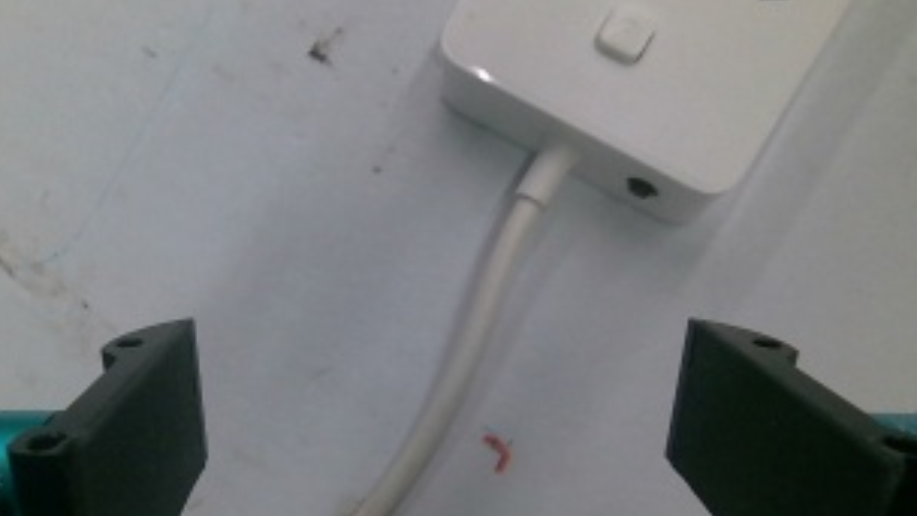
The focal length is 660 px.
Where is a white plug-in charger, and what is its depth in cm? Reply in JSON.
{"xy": [650, 73], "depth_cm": 16.5}
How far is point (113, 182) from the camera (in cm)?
21.5
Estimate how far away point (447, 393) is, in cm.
19.2
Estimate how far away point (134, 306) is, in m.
0.21
